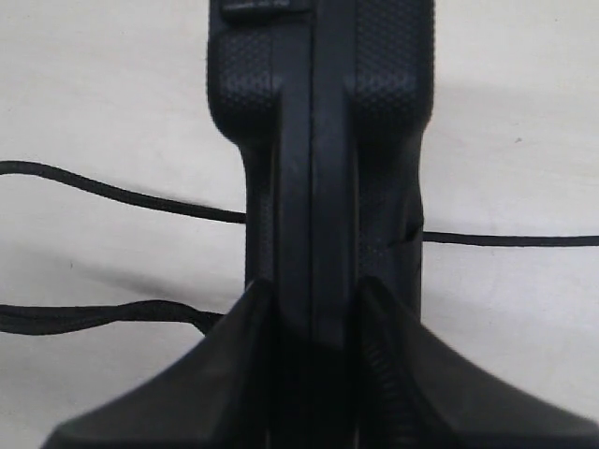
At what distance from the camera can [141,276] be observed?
34.7 cm

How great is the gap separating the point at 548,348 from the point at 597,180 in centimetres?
11.3

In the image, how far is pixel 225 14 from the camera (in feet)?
0.39

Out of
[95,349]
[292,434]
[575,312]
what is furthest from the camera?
[95,349]

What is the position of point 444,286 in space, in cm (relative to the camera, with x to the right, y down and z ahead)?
(9.8, 5.5, 31.1)

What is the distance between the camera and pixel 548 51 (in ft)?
1.02

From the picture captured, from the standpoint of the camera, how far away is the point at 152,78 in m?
0.36

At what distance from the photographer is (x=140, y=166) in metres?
0.35

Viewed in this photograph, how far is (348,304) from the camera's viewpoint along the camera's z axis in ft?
0.35

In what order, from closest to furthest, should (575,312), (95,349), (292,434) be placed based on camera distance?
(292,434) < (575,312) < (95,349)

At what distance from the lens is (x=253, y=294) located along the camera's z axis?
0.11 metres

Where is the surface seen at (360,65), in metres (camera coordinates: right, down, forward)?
(0.015, -0.033, 0.111)

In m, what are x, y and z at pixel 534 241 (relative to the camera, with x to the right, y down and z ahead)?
(0.154, 0.024, 0.303)

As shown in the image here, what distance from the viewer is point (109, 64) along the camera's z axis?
36.7 centimetres

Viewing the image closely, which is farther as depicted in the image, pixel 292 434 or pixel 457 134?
pixel 457 134

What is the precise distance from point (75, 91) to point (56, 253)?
0.13 metres

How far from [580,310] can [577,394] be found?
5.3 cm

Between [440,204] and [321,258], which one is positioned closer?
[321,258]

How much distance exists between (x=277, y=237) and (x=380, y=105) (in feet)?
0.13

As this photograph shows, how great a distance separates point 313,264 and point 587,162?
0.27m

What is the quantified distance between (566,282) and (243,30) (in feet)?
0.91

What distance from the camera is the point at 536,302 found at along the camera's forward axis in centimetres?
30.1

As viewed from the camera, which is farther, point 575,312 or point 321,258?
point 575,312
